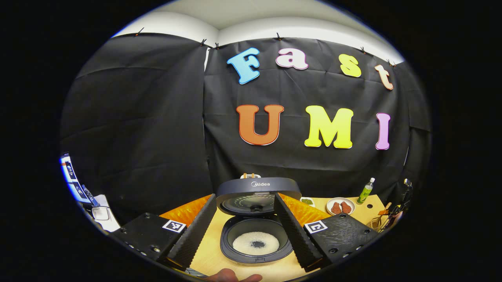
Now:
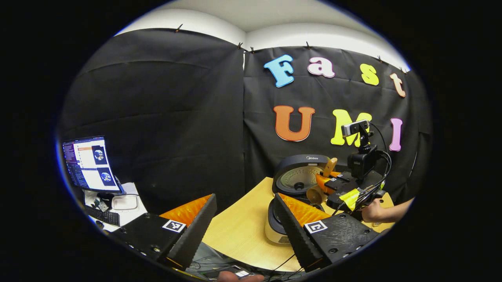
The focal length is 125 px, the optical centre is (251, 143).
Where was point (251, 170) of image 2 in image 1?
[217, 178]
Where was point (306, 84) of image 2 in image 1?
[273, 79]
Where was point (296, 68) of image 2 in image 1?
[263, 61]
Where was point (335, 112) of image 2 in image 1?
[308, 109]
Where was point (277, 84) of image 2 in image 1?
[241, 81]
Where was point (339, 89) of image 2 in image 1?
[313, 82]
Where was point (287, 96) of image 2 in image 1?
[252, 94]
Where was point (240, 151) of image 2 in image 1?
[204, 158]
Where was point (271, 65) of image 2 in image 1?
[235, 60]
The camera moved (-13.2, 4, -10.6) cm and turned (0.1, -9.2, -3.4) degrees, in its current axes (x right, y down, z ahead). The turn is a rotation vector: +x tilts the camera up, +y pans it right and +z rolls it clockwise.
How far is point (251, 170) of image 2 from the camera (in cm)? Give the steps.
In image 1: (217, 178)
Lens distortion: too large to triangulate
Estimated depth ~ 113.2 cm
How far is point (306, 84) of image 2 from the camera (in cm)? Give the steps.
In image 1: (273, 79)
Lens distortion: too large to triangulate
Estimated depth ~ 80.7 cm
